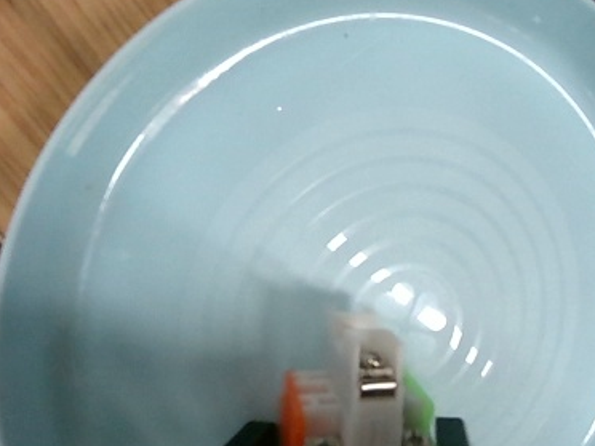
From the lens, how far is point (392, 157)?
0.495ft

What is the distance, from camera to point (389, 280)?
0.154 meters

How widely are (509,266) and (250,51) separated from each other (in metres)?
0.086

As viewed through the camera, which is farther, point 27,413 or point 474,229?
point 474,229

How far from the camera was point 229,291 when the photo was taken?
14.6cm

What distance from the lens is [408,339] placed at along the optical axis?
15.4cm

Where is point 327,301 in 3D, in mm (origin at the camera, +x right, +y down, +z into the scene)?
(7, 19, 150)

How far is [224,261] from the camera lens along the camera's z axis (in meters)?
0.146

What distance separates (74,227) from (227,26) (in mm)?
52

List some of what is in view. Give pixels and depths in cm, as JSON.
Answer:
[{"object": "red button", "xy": [295, 437], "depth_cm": 12.6}]

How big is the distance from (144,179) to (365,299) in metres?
0.058

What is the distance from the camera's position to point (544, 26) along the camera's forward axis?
147 millimetres

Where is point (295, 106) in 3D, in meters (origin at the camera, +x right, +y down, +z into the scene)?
(0.000, -0.027, 0.144)

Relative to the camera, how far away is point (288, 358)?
0.490 ft

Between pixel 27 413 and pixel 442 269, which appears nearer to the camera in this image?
pixel 27 413

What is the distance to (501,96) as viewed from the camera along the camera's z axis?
0.153 m

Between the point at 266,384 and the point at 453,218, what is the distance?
6.2cm
